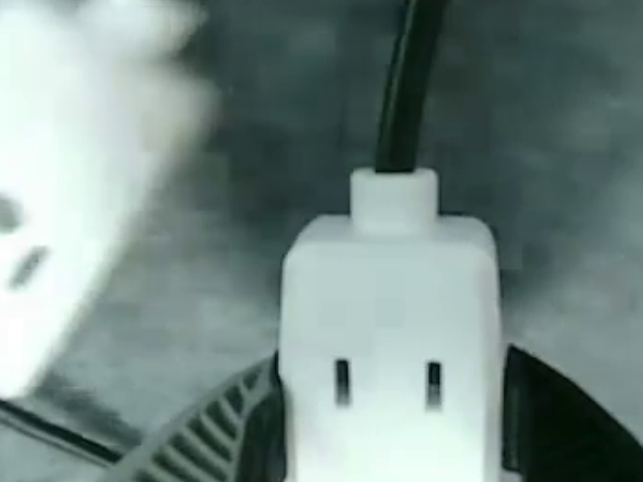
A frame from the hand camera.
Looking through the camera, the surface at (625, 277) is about 13.9 centimeters away.
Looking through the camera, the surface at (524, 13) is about 11.9 centimeters away.
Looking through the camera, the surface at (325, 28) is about 12.0 centimeters away.
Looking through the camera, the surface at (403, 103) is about 10.8 centimeters away.
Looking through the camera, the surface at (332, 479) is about 11.7 centimeters away.
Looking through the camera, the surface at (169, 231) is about 13.5 centimeters away.
